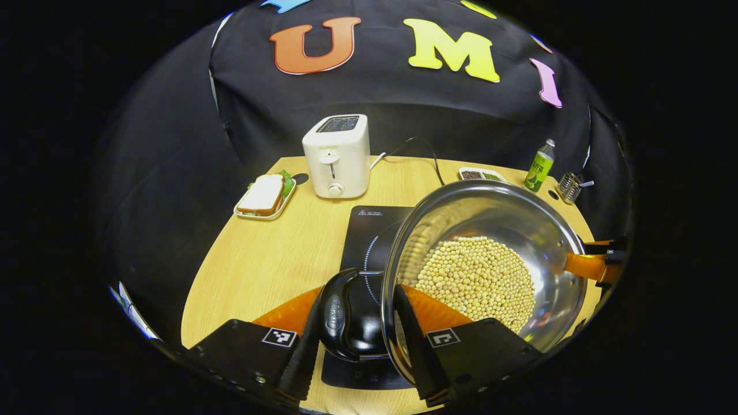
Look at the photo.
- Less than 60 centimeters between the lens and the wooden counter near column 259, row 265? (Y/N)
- Y
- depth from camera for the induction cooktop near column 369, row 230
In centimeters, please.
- About 29 centimeters from the camera.
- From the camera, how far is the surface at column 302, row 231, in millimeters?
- Depth: 333 millimeters.
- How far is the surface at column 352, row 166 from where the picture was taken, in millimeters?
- That's 340 millimeters.
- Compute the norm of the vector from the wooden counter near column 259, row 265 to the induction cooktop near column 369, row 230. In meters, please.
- Roughly 0.21 meters in a straight line.
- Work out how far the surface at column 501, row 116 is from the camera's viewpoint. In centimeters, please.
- That's 43 centimeters.
